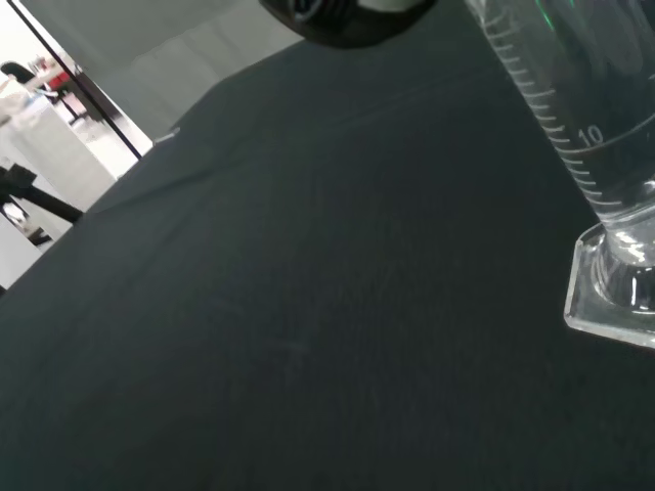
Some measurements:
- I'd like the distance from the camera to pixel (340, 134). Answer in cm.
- 50.8 cm
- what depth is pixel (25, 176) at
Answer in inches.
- 30.5 in
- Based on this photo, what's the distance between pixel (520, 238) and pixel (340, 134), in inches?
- 10.0 in
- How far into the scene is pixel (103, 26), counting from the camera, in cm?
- 191.3 cm
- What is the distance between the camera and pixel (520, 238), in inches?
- 11.1 in
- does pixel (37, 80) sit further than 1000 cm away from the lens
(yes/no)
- No
